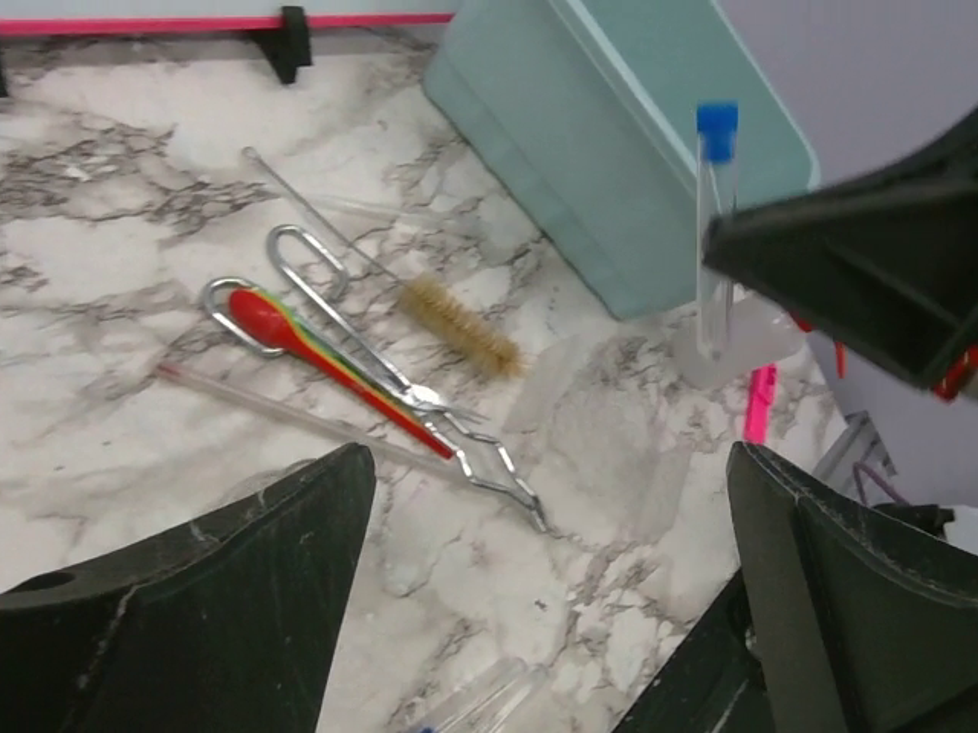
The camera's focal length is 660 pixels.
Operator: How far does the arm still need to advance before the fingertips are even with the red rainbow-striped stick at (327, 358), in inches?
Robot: About 5.9 inches
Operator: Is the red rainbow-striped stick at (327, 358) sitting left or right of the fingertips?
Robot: Left
